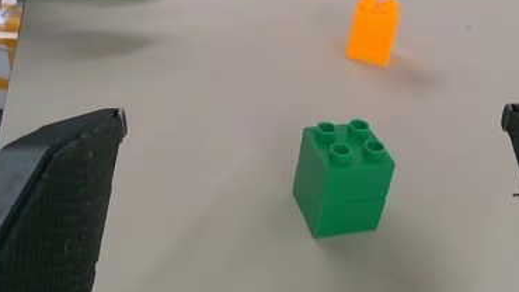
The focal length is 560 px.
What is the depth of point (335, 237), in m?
0.242
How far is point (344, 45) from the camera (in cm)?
42.0
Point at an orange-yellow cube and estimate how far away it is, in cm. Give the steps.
Position in the image: (376, 18)
Edge pixels: (366, 62), (380, 1)
Apparent size = √((380 - 366)² + (62 - 1)²) = 63 px
Physical size ≈ 4.5 cm
Depth = focal length × physical size / apparent size = 560 × 4.5 / 63 = 40.0 cm
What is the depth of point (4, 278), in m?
0.059
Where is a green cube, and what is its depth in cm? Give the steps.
Position in the image: (345, 169)
Edge pixels: (339, 125), (348, 231)
Apparent size = √((348 - 339)² + (231 - 125)²) = 106 px
Physical size ≈ 4.6 cm
Depth = focal length × physical size / apparent size = 560 × 4.6 / 106 = 24.3 cm
